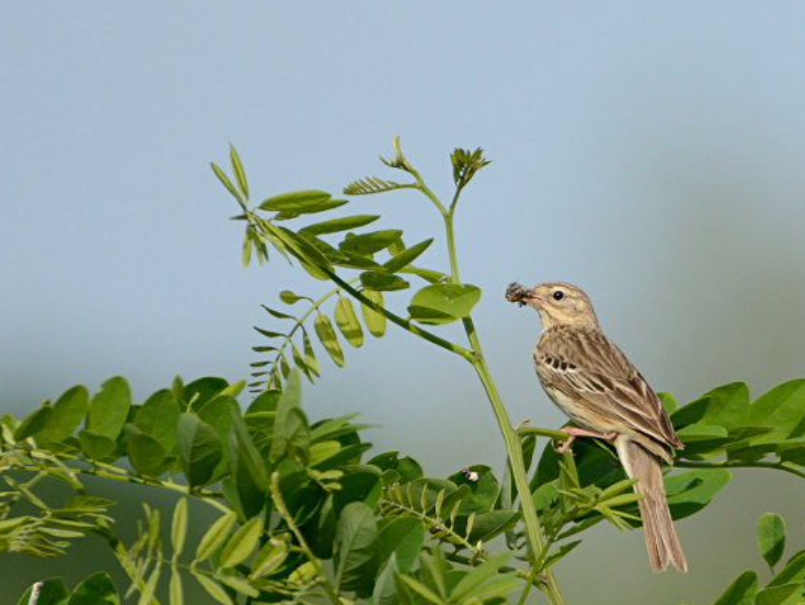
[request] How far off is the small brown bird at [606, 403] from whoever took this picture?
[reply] 88.3 centimetres
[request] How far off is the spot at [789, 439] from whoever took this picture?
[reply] 60.5 centimetres
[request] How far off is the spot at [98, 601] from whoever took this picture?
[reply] 55.2 centimetres
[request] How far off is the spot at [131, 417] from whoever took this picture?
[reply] 55.5 centimetres
